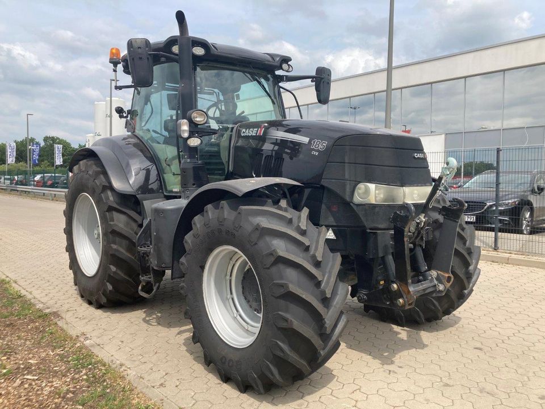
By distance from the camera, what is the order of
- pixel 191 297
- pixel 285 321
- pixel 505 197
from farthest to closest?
pixel 505 197
pixel 191 297
pixel 285 321

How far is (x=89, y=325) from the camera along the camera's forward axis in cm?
446

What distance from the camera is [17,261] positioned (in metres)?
7.68

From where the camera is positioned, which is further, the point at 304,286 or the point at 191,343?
the point at 191,343

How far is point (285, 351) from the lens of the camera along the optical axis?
2764 millimetres

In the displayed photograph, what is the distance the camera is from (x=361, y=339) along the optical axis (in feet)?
13.4

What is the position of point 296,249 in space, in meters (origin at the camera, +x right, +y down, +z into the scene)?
(0.15, 0.28, 2.85)

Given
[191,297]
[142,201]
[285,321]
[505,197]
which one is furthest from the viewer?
[505,197]

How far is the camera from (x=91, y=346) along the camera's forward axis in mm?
3893

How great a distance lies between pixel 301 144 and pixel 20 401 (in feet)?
8.96

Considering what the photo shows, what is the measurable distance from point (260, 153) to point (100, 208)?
77.1 inches

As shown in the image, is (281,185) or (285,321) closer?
(285,321)

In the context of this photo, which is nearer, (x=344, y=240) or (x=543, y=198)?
(x=344, y=240)

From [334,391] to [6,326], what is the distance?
3354mm

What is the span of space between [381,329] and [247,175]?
2006 mm

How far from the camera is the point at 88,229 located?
17.8 ft

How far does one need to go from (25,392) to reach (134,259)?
1631mm

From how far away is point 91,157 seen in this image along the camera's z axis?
5.38 metres

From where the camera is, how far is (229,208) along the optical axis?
10.5 ft

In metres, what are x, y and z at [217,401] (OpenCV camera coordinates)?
(-0.37, 1.32, 2.99)

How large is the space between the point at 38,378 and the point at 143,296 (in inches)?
50.8

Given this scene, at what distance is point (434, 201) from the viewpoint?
3.99 meters

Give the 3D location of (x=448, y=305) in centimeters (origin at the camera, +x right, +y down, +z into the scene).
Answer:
(165, 95, 421)
